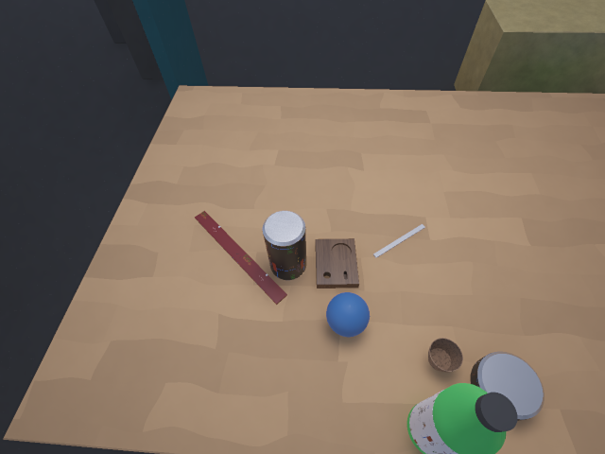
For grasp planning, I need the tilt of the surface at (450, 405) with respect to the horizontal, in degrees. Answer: 63°
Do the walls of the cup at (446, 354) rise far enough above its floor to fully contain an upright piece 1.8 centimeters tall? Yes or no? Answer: Yes
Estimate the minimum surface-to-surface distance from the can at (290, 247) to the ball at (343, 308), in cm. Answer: 7.7 centimeters
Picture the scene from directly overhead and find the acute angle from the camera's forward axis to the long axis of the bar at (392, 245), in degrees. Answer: 59°
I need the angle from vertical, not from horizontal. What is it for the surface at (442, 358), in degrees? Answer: 90°
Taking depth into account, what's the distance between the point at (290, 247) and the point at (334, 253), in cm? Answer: 13.4 centimeters
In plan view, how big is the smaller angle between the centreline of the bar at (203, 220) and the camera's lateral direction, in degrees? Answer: 47°
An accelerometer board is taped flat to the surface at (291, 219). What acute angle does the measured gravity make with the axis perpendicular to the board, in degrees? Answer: 0°
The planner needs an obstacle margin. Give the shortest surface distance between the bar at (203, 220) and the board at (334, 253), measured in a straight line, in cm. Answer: 5.2 centimeters
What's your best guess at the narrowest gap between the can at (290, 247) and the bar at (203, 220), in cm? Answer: 0.8 centimeters
